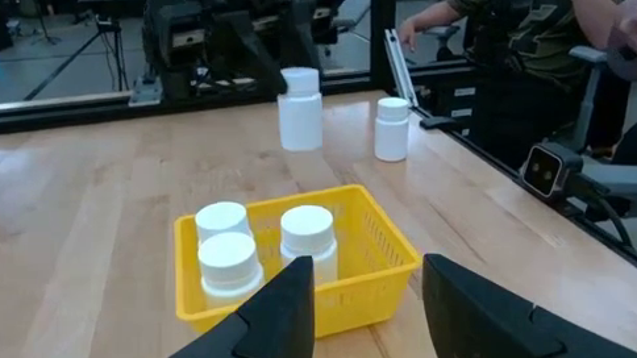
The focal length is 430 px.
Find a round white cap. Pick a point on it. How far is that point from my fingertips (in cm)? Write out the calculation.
Where the fingertips would meet: pixel (365, 269), depth ~ 11.0 cm
Round white cap: pixel (309, 220), depth ~ 28.0 cm
Forward = object depth - fingertip depth = 28.0 - 11.0 = 17.0 cm
Right of the fingertips ~ -2.1 cm
Down from the fingertips ~ -0.2 cm
Straight-line distance = sqrt(forward**2 + right**2 + down**2) = sqrt(17.0**2 + (-2.1)**2 + (-0.2)**2) = 17.1 cm
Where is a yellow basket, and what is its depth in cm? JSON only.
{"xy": [356, 302], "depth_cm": 26.8}
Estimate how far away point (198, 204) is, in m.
0.443
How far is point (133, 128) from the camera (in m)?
0.641
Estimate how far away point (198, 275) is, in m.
0.285
